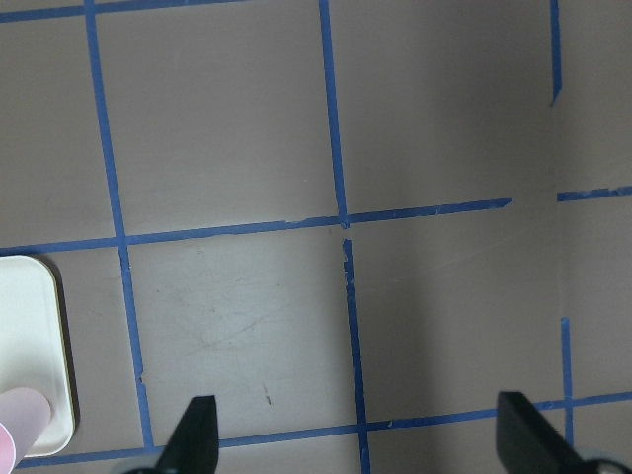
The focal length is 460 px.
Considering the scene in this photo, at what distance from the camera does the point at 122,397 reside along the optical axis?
50.9 centimetres

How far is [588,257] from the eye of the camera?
1.694 feet

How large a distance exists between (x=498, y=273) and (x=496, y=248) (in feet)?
0.093

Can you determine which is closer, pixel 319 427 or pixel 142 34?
pixel 142 34

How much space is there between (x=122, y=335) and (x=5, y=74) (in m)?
0.299

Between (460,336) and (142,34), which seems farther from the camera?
(460,336)

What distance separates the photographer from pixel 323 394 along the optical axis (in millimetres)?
519

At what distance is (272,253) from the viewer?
500 millimetres

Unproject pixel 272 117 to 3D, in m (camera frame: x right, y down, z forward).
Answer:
(-0.051, -0.127, 0.486)

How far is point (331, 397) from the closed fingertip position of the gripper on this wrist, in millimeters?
380

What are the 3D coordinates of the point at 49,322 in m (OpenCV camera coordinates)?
(-0.292, 0.093, 0.492)

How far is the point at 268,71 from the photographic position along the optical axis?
48.1 centimetres

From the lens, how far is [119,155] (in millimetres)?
483

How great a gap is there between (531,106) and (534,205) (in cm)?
10.9

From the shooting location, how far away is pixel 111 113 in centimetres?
47.8

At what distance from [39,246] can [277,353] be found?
0.925ft

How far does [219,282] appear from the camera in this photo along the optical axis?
19.72 inches

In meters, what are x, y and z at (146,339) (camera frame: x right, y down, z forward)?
(-0.192, 0.114, 0.504)

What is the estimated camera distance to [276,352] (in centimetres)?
51.2

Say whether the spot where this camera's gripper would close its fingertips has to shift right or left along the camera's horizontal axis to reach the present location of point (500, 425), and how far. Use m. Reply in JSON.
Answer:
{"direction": "right", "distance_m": 0.045}

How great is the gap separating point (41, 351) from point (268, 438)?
267 millimetres

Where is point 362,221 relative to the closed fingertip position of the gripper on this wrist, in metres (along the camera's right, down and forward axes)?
(0.035, -0.074, 0.340)

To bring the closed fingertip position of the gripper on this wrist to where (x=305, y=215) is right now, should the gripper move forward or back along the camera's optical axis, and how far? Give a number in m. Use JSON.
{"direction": "forward", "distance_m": 0.337}

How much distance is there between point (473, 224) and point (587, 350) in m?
0.202
